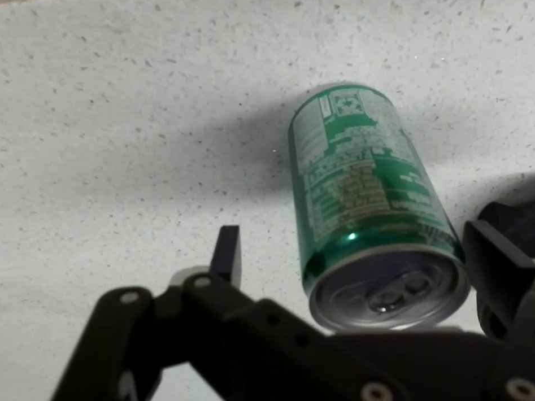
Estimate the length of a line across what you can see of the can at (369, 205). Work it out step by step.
Real span ≈ 5.2 cm
Edges: (295, 213), (439, 199)
Span in the image = sqrt((439 - 295)^2 + (213 - 199)^2) = 145 px
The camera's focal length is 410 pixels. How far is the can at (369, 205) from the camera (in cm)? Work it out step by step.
Depth = focal length * real span / span in the image = 410 * 5.2 / 145 = 14.7 cm
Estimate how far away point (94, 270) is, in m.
0.293
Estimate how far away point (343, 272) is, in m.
0.132
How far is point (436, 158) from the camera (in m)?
0.230
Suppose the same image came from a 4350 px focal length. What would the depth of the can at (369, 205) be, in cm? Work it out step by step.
Depth = focal length * real span / span in the image = 4350 * 5.2 / 145 = 156.0 cm
